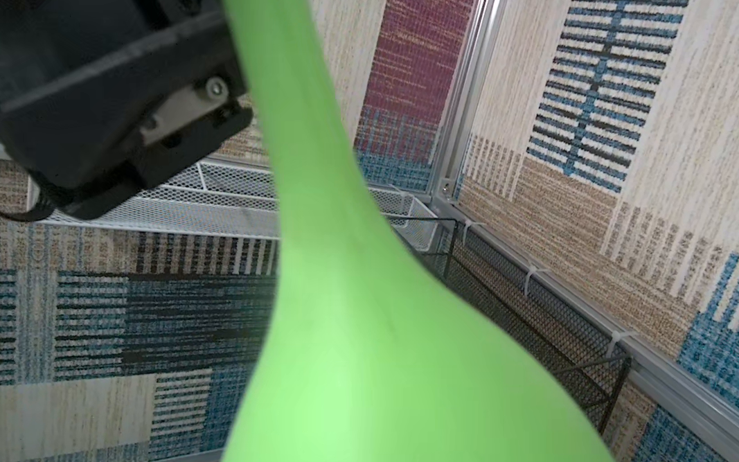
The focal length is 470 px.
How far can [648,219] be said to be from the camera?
0.440 m

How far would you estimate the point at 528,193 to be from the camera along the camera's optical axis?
0.597 m

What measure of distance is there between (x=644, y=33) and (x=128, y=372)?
74.5 centimetres

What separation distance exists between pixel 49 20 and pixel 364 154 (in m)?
0.589

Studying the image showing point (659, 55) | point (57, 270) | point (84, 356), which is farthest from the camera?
point (84, 356)

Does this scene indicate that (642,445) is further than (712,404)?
Yes

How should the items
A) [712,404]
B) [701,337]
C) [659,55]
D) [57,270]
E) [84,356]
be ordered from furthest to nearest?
[84,356] → [57,270] → [659,55] → [701,337] → [712,404]

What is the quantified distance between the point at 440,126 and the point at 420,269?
69.3 cm

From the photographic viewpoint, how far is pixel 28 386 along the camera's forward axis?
647 millimetres

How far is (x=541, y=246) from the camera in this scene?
0.572m

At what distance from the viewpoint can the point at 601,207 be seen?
0.492 meters

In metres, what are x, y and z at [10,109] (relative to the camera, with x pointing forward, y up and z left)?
(0.121, 0.025, 0.078)

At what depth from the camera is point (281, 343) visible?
0.067 meters

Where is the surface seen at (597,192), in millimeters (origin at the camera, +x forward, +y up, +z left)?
(497, 40, -260)

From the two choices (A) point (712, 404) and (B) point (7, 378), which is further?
(B) point (7, 378)

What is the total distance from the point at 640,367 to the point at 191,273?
557 mm

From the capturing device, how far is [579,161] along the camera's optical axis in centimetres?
52.1

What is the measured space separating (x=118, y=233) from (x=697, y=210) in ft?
2.099

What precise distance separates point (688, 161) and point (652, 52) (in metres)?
0.116

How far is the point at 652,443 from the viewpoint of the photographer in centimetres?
43.3

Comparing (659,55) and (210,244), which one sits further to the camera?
(210,244)

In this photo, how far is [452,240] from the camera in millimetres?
683

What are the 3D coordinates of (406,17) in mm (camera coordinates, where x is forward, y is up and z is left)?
(649, 273, -56)
